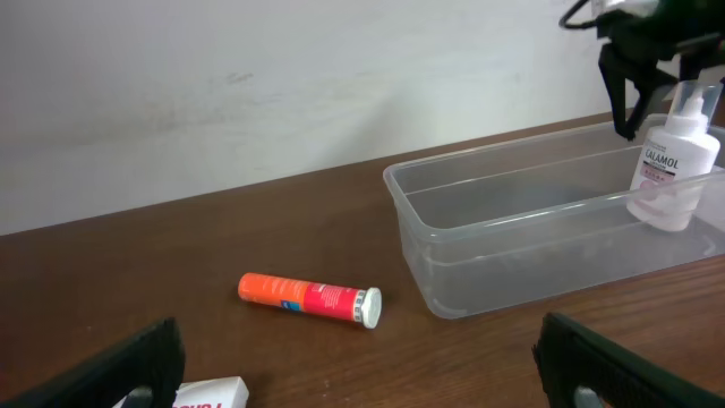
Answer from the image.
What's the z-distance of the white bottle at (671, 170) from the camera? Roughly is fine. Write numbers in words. Three hundred thirty-eight millimetres.
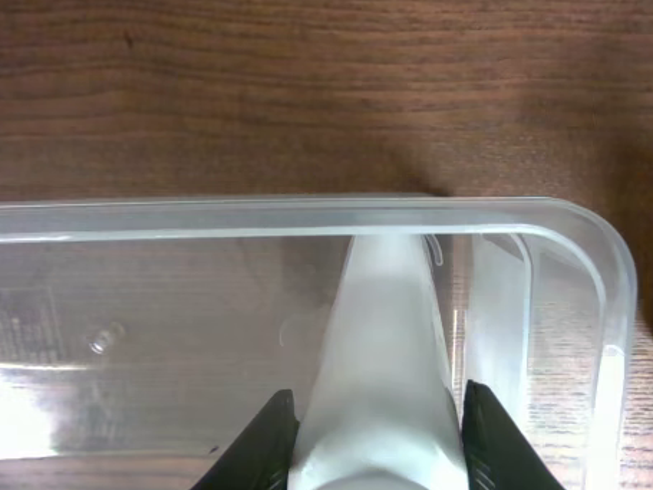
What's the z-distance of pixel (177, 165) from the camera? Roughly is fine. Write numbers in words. One hundred eighty-seven millimetres.
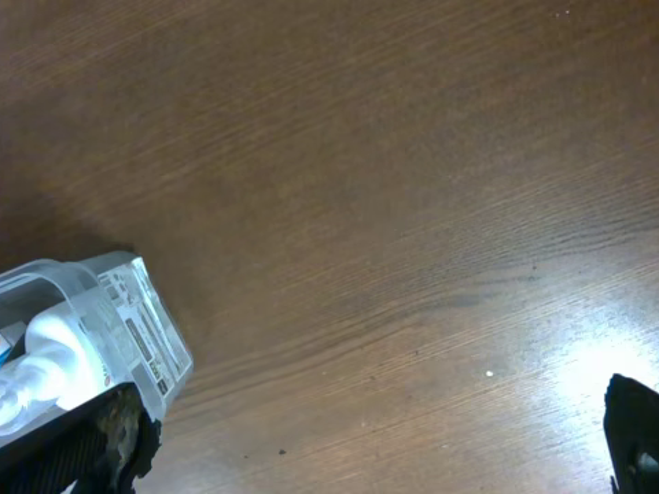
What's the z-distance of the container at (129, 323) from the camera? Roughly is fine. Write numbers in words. Two hundred ninety-eight millimetres.
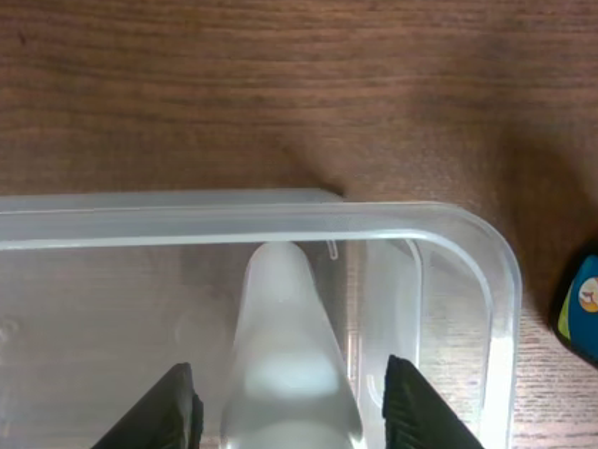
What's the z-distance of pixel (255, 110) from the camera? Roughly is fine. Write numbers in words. One hundred seventy-nine millimetres.
